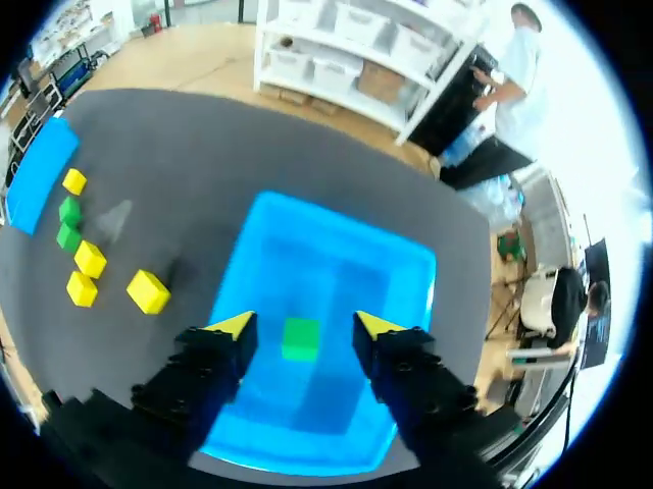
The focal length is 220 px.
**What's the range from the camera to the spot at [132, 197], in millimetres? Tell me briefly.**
From the lens, the spot at [132, 197] is about 208 mm away.

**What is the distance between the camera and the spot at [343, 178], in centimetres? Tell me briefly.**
Measured from the camera, the spot at [343, 178] is 27.3 cm away.

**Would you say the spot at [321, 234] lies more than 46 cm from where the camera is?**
No

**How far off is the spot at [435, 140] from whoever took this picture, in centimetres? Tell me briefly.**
From the viewpoint of this photo, the spot at [435, 140] is 127.4 cm away.

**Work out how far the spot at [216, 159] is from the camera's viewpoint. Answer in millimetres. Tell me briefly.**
The distance from the camera to the spot at [216, 159] is 247 mm.

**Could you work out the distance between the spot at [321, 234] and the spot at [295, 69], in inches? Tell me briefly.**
From the spot at [321, 234] to the spot at [295, 69] it is 54.4 in.

